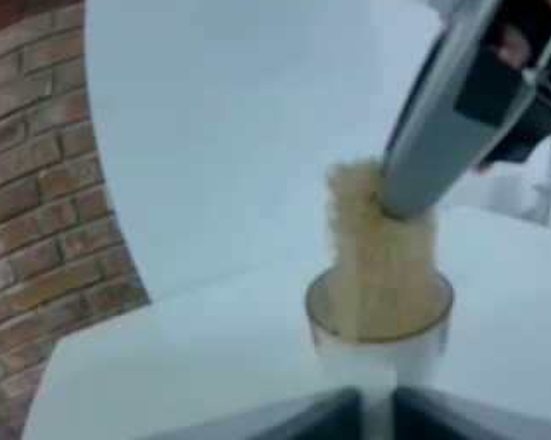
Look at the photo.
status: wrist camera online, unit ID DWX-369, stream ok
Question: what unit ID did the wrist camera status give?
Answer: DWX-369

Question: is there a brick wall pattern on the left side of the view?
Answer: yes

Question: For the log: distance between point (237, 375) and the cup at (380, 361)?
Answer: 0.144m

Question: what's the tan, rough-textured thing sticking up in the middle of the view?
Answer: It looks like a block of bristles, like a brush head.

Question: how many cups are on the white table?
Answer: just one

